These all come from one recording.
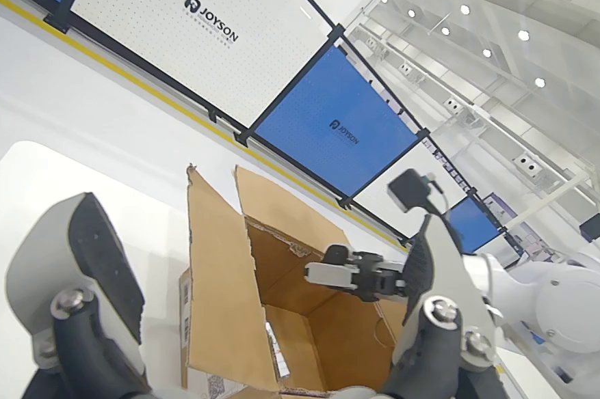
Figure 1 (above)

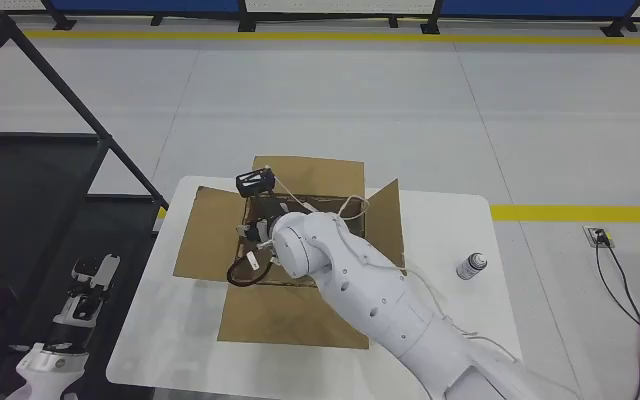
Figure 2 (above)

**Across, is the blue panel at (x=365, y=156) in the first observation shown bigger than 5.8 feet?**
No.

